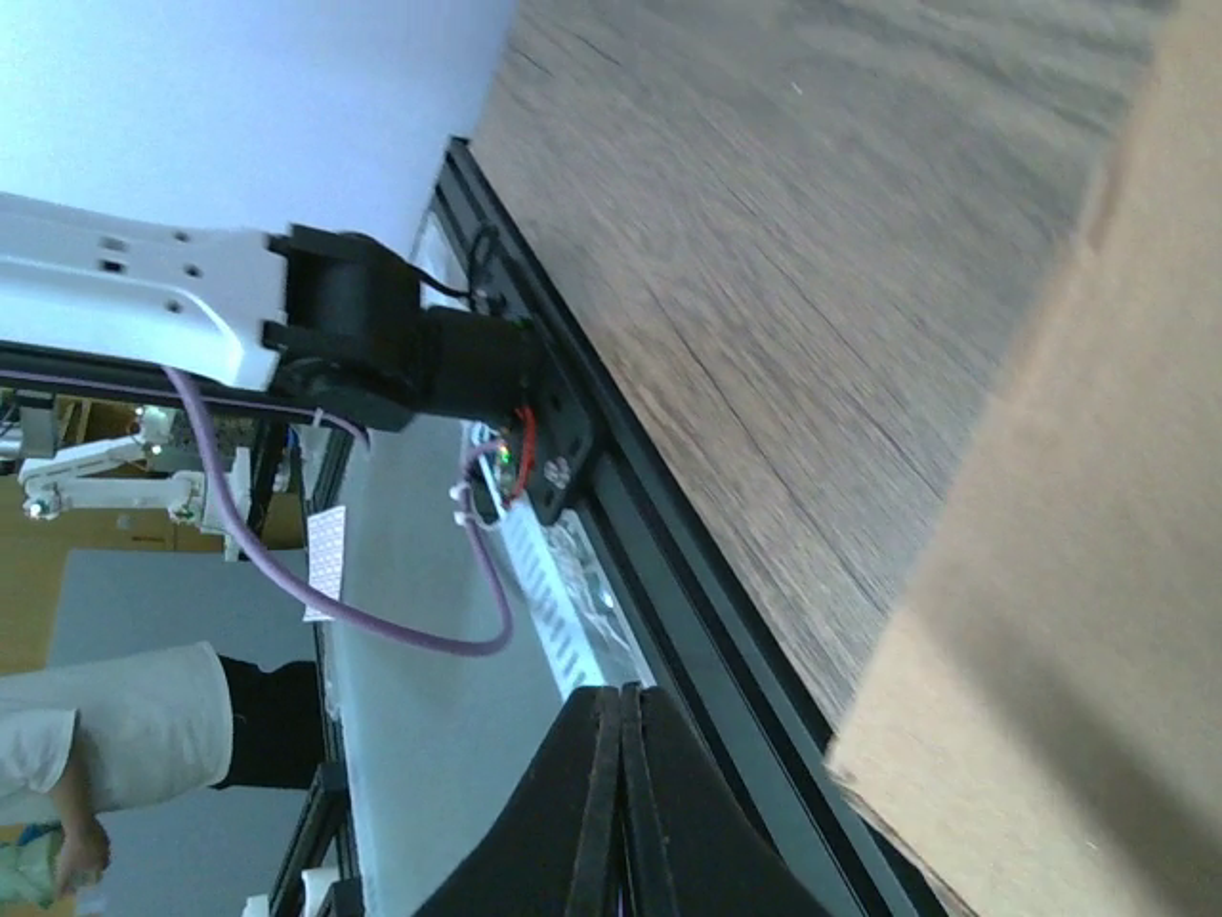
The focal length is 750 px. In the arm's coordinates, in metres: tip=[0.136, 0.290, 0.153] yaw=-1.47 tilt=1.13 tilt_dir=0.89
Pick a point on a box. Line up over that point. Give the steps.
Box: pixel (1028, 744)
Where the gripper would land: (1131, 696)
Gap right in the image ≈ -0.025 m
Gap up in the image ≈ -0.013 m
Image right, in the arm's axes = (cos(yaw), sin(yaw)) = (cos(-1.47), sin(-1.47)) = (0.101, -0.995)
Image up, in the arm's axes = (-sin(yaw), cos(yaw)) = (0.995, 0.101)
Move = gap right * image right + gap up * image up = -0.025 * (0.101, -0.995) + (-0.013) * (0.995, 0.101) = (-0.015, 0.024) m
Goal = tip + move = (0.136, 0.290) + (-0.015, 0.024) = (0.121, 0.314) m
Length of the move = sqrt((-0.015)^2 + 0.024^2) = 0.028 m
Already lined up (within 0.02 m)? 0.028 >= 0.02, so no
